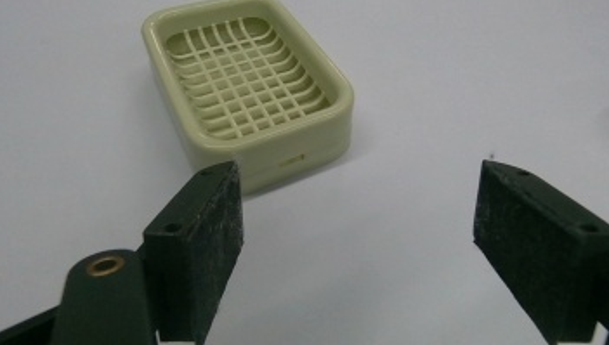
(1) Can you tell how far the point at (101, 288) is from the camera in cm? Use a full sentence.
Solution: The point at (101, 288) sits 6.2 cm from the camera.
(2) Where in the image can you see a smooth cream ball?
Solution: I don't see any smooth cream ball in this image.
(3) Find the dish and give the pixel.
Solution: (247, 87)
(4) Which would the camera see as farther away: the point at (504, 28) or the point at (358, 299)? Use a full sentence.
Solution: Between the point at (504, 28) and the point at (358, 299), the object deeper in the scene is the point at (504, 28).
